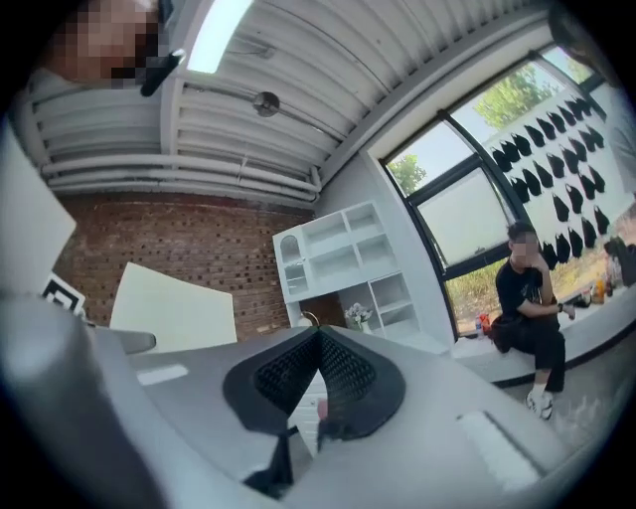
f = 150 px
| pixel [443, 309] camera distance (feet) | 3 |
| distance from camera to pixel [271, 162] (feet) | 5 |
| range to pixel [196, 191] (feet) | 4 |
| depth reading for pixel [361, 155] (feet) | 5 |
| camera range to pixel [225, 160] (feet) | 5 |
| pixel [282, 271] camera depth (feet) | 4 |
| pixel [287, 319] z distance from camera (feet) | 4 |
